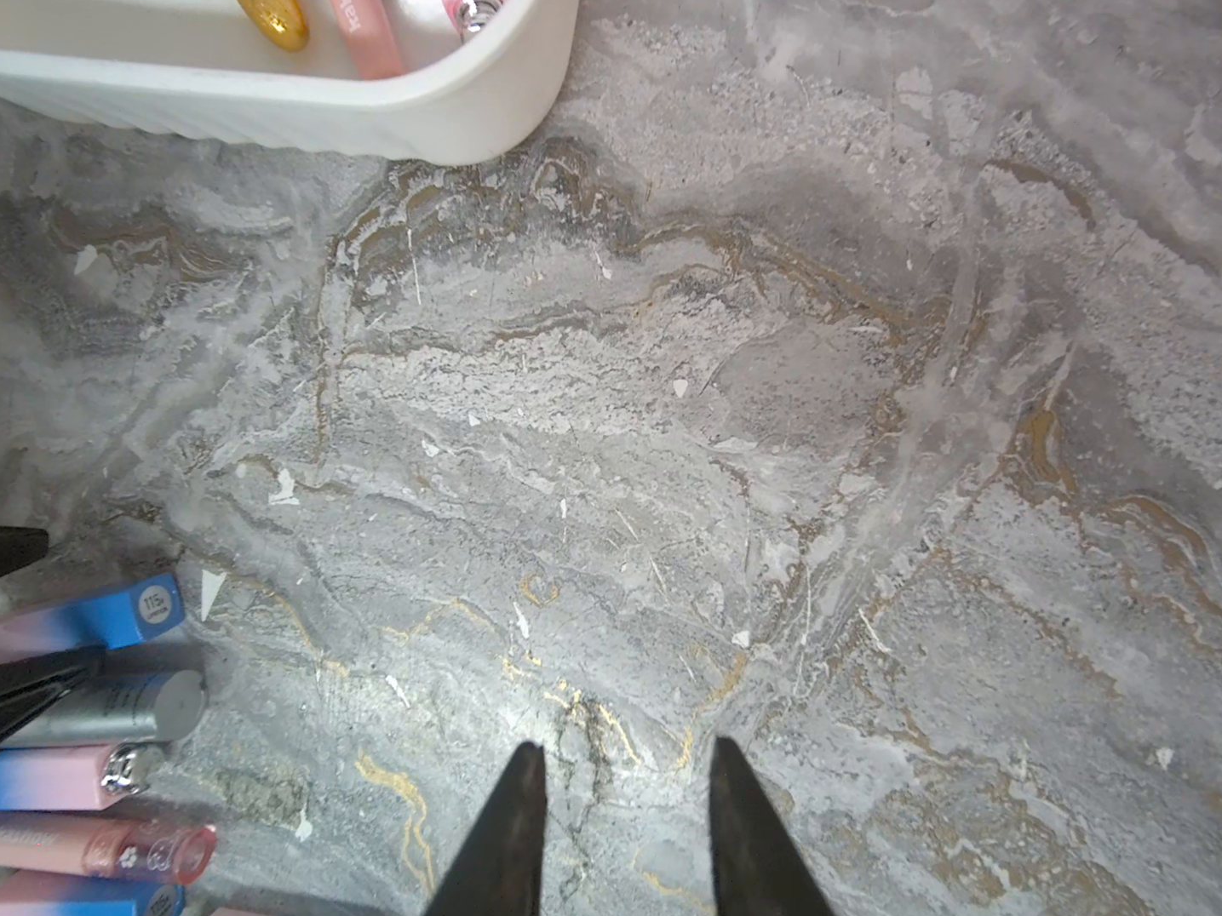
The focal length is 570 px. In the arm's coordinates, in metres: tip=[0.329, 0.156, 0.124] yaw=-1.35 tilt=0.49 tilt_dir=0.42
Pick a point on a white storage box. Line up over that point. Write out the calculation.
White storage box: at (111, 35)
Going straight down, the gripper lands at: (667, 603)
Gap right in the image ~ -0.217 m
Gap up in the image ~ 0.201 m
Image right, in the arm's axes = (cos(yaw), sin(yaw)) = (cos(-1.35), sin(-1.35)) = (0.219, -0.976)
Image up, in the arm's axes = (-sin(yaw), cos(yaw)) = (0.976, 0.219)
Move = gap right * image right + gap up * image up = -0.217 * (0.219, -0.976) + 0.201 * (0.976, 0.219) = (0.149, 0.256) m
Goal = tip + move = (0.329, 0.156) + (0.149, 0.256) = (0.478, 0.412) m
Length of the move = sqrt(0.149**2 + 0.256**2) = 0.296 m
Lined up to begin with (within 0.02 m)? 0.296 >= 0.02, so no
